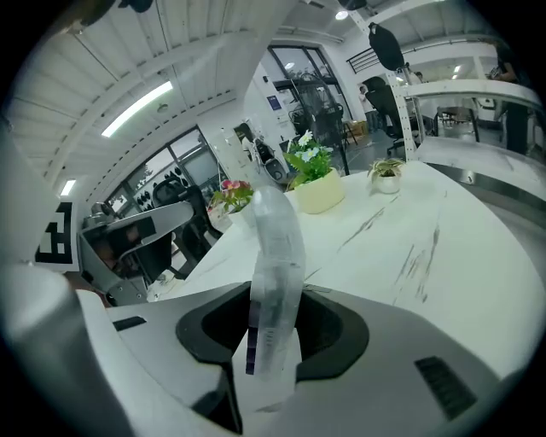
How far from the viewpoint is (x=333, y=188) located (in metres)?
0.278

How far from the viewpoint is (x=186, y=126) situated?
2.451 metres

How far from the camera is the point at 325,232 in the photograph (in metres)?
0.237

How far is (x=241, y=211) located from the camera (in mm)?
360

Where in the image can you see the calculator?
(275, 273)

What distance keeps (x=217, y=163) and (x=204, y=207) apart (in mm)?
2643

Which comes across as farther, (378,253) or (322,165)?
(322,165)

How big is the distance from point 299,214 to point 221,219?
3.121 meters

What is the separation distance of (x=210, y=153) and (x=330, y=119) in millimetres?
3150

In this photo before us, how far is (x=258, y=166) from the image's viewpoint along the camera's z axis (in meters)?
2.295

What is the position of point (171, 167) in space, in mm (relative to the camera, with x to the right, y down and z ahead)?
(-2694, -1392, 2744)

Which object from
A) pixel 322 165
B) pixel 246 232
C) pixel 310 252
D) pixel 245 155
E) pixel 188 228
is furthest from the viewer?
pixel 245 155

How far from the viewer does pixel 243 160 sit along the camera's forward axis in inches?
108.53

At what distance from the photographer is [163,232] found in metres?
0.117

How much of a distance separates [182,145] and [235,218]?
12.336 feet

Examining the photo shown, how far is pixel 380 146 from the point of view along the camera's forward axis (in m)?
1.933

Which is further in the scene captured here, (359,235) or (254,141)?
(254,141)

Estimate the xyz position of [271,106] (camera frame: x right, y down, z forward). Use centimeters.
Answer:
(-3.4, -324.2, 295.3)
